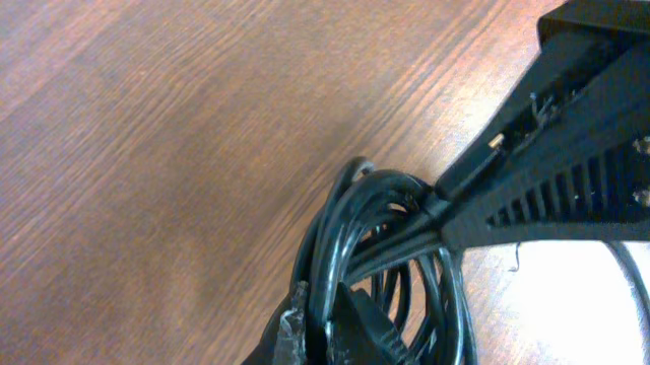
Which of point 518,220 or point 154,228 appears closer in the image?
point 518,220

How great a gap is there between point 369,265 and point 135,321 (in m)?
0.209

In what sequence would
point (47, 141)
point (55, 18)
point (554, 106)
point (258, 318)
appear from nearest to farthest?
1. point (554, 106)
2. point (258, 318)
3. point (47, 141)
4. point (55, 18)

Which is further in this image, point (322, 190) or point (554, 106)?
point (322, 190)

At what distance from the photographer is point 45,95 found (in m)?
0.280

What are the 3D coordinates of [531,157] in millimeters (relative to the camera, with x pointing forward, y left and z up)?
(102, -64, 8)

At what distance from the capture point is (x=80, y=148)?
27.0 centimetres

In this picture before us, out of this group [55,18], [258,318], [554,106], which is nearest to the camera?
[554,106]

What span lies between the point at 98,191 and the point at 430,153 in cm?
27.5

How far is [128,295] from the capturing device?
0.246 m

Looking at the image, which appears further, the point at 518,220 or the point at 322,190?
the point at 322,190

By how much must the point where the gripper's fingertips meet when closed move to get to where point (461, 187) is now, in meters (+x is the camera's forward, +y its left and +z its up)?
(0.027, -0.051, 0.032)

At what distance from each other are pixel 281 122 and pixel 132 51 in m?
0.151

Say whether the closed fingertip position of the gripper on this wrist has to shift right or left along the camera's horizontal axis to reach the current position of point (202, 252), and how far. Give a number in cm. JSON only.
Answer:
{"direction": "left", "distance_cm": 9.5}

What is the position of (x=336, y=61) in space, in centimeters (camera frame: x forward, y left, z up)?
(29.8, -1.0, 11.1)

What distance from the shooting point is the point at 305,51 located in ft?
0.980

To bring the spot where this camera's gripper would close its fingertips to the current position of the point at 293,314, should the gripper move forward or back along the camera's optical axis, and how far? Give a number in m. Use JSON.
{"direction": "back", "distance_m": 0.023}

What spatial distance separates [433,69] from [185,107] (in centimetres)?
22.3

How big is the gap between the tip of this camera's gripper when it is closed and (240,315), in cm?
17.6

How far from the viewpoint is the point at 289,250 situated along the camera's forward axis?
258 millimetres

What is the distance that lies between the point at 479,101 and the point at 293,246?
0.682 ft

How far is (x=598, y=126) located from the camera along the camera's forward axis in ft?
0.297

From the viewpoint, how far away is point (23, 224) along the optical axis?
0.255 m

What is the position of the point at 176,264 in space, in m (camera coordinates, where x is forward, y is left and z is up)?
(0.252, 0.115, -0.062)

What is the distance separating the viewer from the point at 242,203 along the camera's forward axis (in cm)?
26.5

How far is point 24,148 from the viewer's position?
10.57 inches

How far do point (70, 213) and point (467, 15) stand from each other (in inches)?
15.36
